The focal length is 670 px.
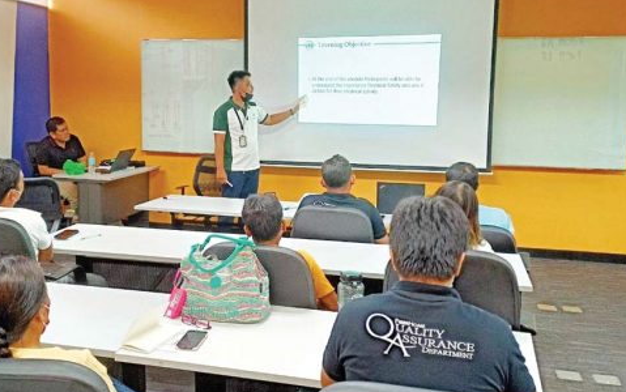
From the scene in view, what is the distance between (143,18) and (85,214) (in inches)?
88.4

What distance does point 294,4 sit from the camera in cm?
665

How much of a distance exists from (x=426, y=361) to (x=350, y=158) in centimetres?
532

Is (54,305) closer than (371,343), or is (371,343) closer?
(371,343)

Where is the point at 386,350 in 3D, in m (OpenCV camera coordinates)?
(0.17, 0.36, 1.54)

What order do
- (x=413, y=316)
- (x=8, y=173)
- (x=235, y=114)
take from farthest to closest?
(x=235, y=114)
(x=8, y=173)
(x=413, y=316)

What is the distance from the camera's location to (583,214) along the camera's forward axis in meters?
6.38

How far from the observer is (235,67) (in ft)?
22.9

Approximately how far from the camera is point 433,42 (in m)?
6.38

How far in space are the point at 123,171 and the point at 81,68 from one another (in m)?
1.48

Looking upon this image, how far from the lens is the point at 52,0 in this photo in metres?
7.42

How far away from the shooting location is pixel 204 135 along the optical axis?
7.19 m

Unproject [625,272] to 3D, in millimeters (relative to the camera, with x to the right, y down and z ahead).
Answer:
(2798, 689, 6052)

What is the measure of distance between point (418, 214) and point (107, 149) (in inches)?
252

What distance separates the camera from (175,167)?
7409mm

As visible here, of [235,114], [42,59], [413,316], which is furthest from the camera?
[42,59]

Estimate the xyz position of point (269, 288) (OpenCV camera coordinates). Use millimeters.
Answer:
(-168, 359, 2578)

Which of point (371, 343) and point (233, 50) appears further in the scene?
point (233, 50)

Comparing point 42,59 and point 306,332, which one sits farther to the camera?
point 42,59

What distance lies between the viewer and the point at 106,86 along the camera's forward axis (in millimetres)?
7431

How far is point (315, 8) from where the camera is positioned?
6601 millimetres

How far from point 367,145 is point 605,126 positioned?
2173 mm

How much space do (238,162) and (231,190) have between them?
0.85 ft
